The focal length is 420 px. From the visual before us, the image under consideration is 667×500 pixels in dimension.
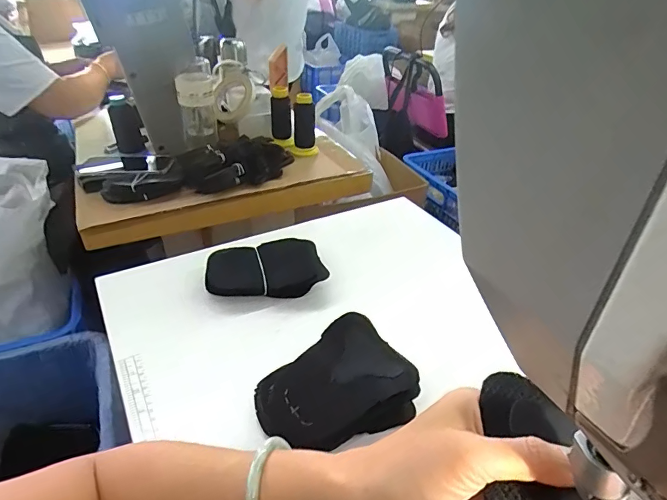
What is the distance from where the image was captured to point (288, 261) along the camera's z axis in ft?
1.885

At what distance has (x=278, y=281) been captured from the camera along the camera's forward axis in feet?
1.797

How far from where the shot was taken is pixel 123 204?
694mm

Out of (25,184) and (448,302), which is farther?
(25,184)

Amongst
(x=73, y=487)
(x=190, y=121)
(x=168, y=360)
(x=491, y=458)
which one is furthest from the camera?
(x=190, y=121)

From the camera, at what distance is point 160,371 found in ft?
1.549

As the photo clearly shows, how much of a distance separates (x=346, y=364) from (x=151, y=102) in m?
0.730

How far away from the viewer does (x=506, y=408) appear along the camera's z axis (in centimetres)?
22.7

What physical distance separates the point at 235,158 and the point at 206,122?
104 mm

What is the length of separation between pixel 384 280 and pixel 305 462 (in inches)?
18.25

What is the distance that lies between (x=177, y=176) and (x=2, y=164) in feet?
1.522

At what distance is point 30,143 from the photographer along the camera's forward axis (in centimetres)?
102.1

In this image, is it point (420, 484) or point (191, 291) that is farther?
point (191, 291)

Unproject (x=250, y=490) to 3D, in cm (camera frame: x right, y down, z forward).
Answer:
(-4.8, 13.9, 24.5)

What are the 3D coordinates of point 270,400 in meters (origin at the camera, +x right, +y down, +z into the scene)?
(-0.061, 0.146, 0.412)

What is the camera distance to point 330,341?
1.432 ft

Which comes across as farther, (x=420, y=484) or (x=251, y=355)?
(x=251, y=355)

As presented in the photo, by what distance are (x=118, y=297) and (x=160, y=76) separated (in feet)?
1.496

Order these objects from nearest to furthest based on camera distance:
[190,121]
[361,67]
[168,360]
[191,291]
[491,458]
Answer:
[491,458] → [168,360] → [191,291] → [190,121] → [361,67]

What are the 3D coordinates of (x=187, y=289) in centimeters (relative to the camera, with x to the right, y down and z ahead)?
(-18.6, 5.0, 53.9)

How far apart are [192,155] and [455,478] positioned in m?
0.678

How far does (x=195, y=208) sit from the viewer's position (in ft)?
2.366

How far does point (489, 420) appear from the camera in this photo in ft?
0.749
